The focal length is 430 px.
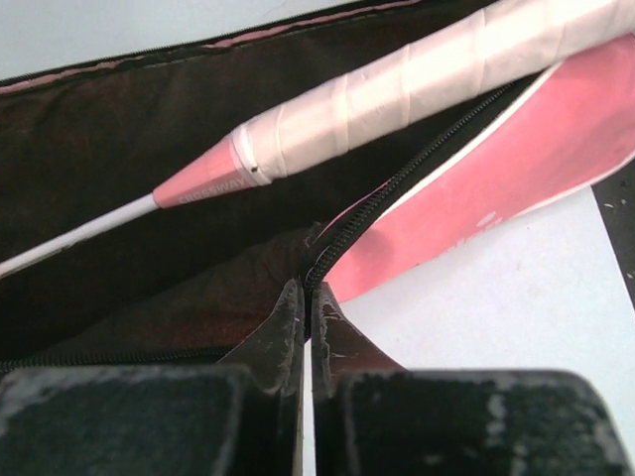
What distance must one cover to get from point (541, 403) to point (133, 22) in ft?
1.07

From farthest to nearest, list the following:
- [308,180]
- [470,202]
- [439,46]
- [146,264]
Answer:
[146,264] → [308,180] → [470,202] → [439,46]

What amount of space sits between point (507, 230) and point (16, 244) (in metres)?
0.32

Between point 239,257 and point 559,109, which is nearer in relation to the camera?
point 559,109

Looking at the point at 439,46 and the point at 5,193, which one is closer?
the point at 439,46

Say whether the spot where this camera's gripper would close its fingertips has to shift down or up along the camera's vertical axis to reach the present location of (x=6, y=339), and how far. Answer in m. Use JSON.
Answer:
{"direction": "down", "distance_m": 0.054}

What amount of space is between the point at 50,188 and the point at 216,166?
189 mm

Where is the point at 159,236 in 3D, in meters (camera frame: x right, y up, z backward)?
(-0.104, 0.001, -0.278)

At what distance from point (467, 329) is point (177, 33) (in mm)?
263

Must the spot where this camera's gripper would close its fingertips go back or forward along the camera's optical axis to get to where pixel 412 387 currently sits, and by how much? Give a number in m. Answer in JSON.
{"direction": "back", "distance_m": 0.116}

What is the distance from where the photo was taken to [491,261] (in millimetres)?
248

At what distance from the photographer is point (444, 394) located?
3.3cm

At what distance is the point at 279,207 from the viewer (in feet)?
0.86

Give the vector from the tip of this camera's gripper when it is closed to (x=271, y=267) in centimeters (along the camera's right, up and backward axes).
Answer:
(-2.6, 0.0, -11.3)

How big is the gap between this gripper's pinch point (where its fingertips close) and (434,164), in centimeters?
6.2

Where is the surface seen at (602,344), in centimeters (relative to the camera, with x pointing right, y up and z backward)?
(16.1, -6.0, -24.0)

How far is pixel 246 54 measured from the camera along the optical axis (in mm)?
262

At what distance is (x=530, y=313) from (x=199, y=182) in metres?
0.20

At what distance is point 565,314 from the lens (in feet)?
0.80

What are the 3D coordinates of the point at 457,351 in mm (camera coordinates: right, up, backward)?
(84, -68, -256)

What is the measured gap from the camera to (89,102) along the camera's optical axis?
279mm

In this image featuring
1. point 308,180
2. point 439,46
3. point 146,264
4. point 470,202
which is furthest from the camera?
point 146,264

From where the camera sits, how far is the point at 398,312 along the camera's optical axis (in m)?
0.26

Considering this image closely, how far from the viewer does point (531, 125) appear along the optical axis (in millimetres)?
156

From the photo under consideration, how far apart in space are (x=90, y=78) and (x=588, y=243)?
322 millimetres

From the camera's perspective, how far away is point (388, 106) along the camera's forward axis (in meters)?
0.14
